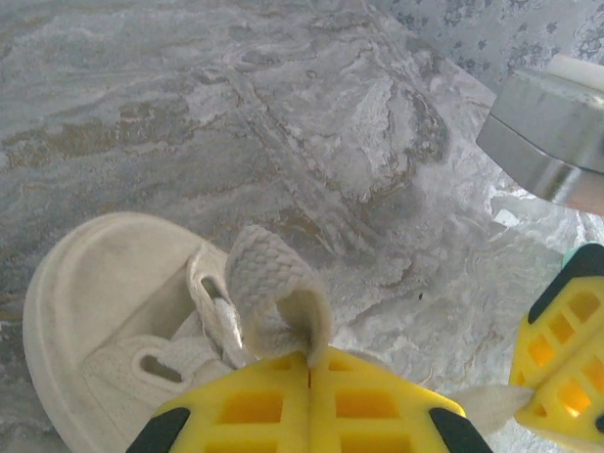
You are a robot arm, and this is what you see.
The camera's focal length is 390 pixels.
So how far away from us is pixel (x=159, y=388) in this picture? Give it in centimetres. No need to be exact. 14 cm
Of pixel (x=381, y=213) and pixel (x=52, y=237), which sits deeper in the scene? pixel (x=381, y=213)
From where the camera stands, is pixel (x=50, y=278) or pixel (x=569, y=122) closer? pixel (x=569, y=122)
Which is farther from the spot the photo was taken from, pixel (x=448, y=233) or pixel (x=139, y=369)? pixel (x=448, y=233)
